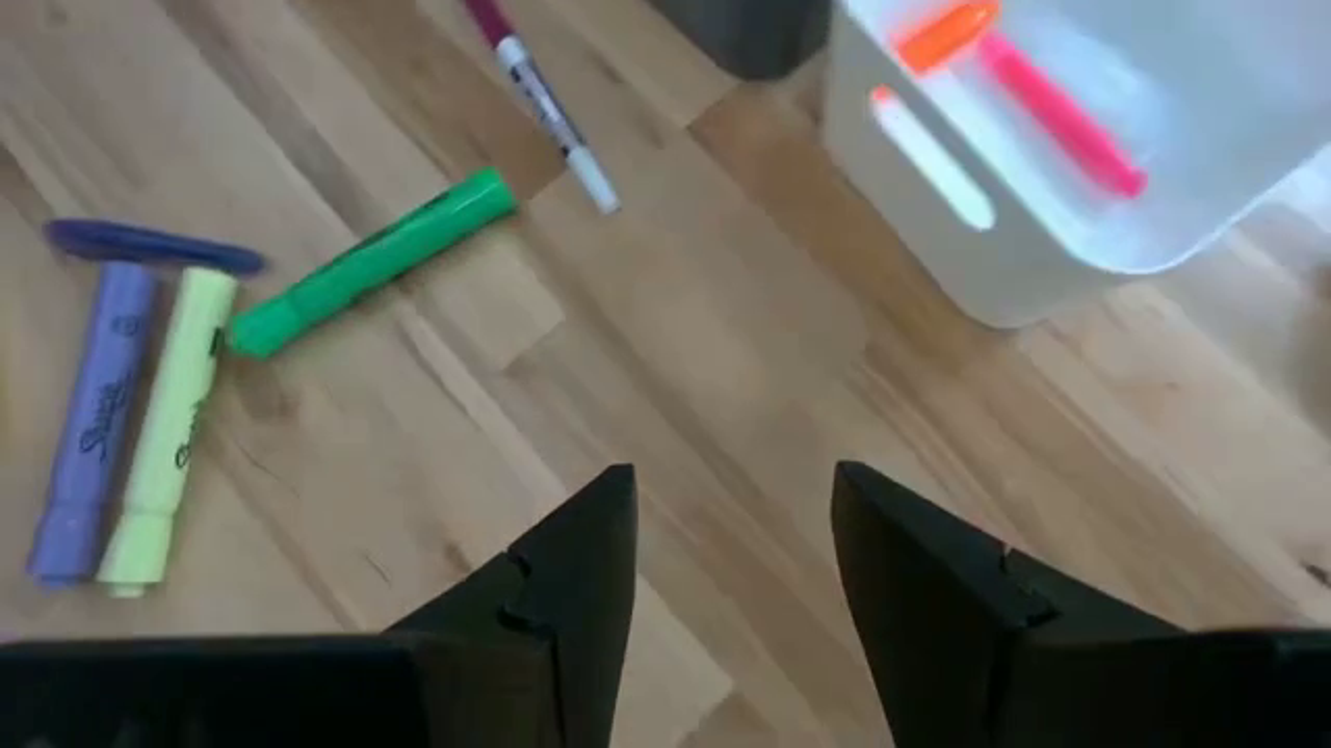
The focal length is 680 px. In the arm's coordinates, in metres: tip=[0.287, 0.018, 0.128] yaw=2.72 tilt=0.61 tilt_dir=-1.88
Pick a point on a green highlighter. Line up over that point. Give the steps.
Green highlighter: at (479, 200)
Spot straight below the gripper: (738, 520)
Offset right in the image ≈ -0.099 m
Offset up in the image ≈ 0.123 m
Image right, in the arm's axes = (cos(yaw), sin(yaw)) = (cos(2.72), sin(2.72)) = (-0.912, 0.409)
Image up, in the arm's axes = (-sin(yaw), cos(yaw)) = (-0.409, -0.912)
Move = offset right * image right + offset up * image up = -0.099 * (-0.912, 0.409) + 0.123 * (-0.409, -0.912) = (0.040, -0.153) m
Target = tip + move = (0.287, 0.018) + (0.040, -0.153) = (0.327, -0.135) m
Distance to move = sqrt(0.040^2 + (-0.153)^2) = 0.158 m
Lined up to begin with (within 0.02 m)? 0.158 >= 0.02, so no
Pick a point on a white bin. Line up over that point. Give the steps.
White bin: at (1194, 73)
Spot straight below the gripper: (738, 520)
Offset right in the image ≈ 0.195 m
Offset up in the image ≈ 0.183 m
Image right, in the arm's axes = (cos(yaw), sin(yaw)) = (cos(2.72), sin(2.72)) = (-0.912, 0.409)
Image up, in the arm's axes = (-sin(yaw), cos(yaw)) = (-0.409, -0.912)
Move = offset right * image right + offset up * image up = 0.195 * (-0.912, 0.409) + 0.183 * (-0.409, -0.912) = (-0.253, -0.087) m
Target = tip + move = (0.287, 0.018) + (-0.253, -0.087) = (0.034, -0.069) m
Distance to move = sqrt((-0.253)^2 + (-0.087)^2) = 0.268 m
Lined up to begin with (within 0.02 m)? 0.268 >= 0.02, so no
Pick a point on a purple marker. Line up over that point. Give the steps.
Purple marker: at (63, 559)
Spot straight below the gripper: (738, 520)
Offset right in the image ≈ -0.238 m
Offset up in the image ≈ -0.014 m
Image right, in the arm's axes = (cos(yaw), sin(yaw)) = (cos(2.72), sin(2.72)) = (-0.912, 0.409)
Image up, in the arm's axes = (-sin(yaw), cos(yaw)) = (-0.409, -0.912)
Move = offset right * image right + offset up * image up = -0.238 * (-0.912, 0.409) + (-0.014) * (-0.409, -0.912) = (0.223, -0.085) m
Target = tip + move = (0.287, 0.018) + (0.223, -0.085) = (0.510, -0.067) m
Distance to move = sqrt(0.223^2 + (-0.085)^2) = 0.239 m
Lined up to begin with (within 0.02 m)? 0.239 >= 0.02, so no
